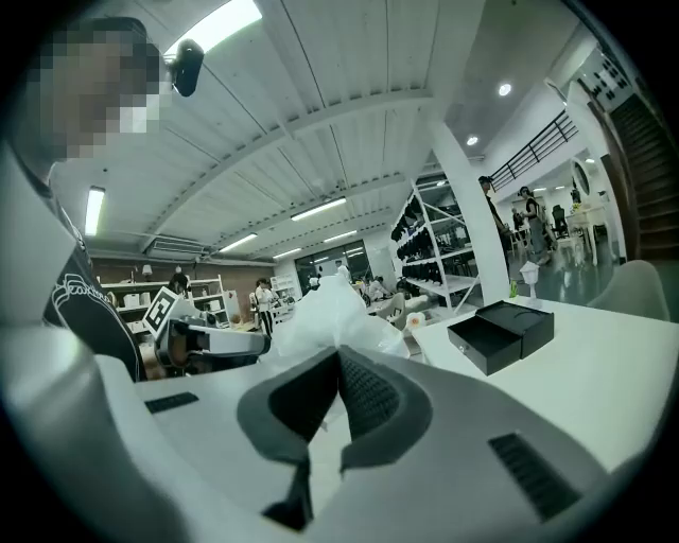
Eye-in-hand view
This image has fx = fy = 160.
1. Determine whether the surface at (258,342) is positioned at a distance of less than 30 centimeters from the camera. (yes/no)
yes
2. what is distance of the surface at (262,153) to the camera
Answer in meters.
1.506
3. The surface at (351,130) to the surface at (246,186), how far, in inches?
69.6
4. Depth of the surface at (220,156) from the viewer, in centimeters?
143.7
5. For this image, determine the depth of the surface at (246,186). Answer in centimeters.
217.9
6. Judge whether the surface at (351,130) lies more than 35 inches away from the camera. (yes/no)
yes
